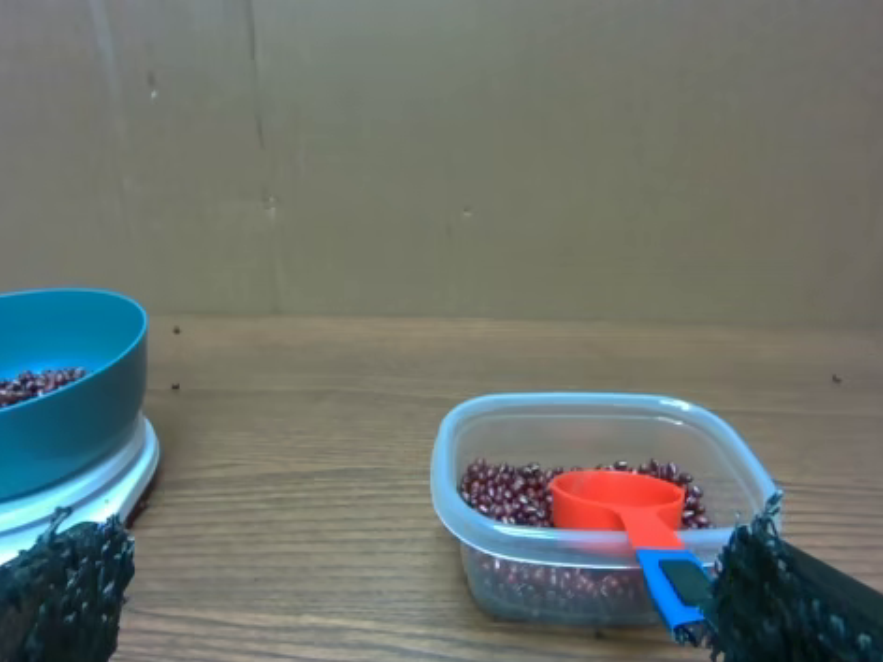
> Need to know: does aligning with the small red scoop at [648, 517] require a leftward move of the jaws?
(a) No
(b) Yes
(a) No
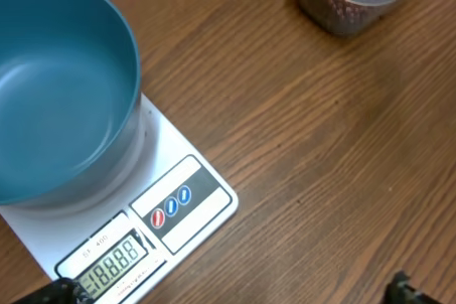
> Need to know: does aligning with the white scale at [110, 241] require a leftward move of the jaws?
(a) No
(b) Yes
(b) Yes
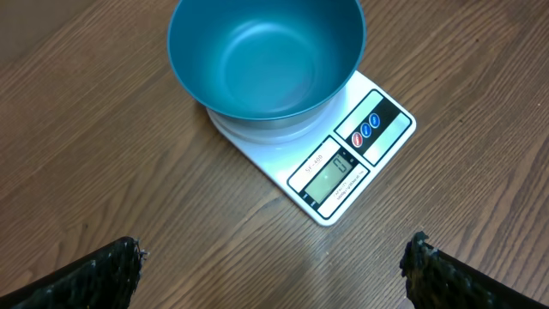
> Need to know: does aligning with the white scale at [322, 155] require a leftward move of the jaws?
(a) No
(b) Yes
(a) No
